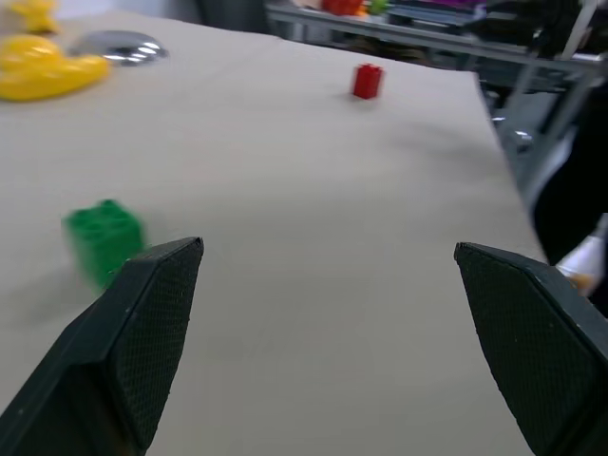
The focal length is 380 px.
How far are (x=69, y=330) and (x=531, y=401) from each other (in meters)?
0.083

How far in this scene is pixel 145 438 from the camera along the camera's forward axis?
0.067 m

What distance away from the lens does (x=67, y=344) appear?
0.058 m

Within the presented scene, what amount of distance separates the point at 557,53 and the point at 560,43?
0.010 meters

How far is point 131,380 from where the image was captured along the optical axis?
0.062 m

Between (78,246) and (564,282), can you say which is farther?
(78,246)

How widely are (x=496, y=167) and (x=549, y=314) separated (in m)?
0.393

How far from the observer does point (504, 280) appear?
0.080 m

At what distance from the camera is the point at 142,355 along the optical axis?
0.214 ft

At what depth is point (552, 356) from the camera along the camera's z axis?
65 mm

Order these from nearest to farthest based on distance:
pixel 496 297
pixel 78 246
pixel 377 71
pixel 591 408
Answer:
1. pixel 591 408
2. pixel 496 297
3. pixel 78 246
4. pixel 377 71

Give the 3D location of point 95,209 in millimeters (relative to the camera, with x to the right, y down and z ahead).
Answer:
(-121, -12, 215)

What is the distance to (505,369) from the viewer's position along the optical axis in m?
0.077

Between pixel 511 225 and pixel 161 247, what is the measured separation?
317 mm

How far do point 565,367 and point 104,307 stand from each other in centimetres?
7.9

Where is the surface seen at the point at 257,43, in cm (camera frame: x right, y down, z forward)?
(-9.5, -38.8, 77.6)

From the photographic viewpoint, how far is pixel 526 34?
383mm

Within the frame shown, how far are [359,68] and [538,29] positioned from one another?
229mm

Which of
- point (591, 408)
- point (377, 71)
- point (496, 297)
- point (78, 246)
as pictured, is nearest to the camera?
point (591, 408)

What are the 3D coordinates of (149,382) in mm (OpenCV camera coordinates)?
(-28, 28, 68)

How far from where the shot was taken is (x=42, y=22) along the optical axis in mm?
626

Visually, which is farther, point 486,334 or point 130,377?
point 486,334

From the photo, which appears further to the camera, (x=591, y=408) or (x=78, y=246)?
(x=78, y=246)
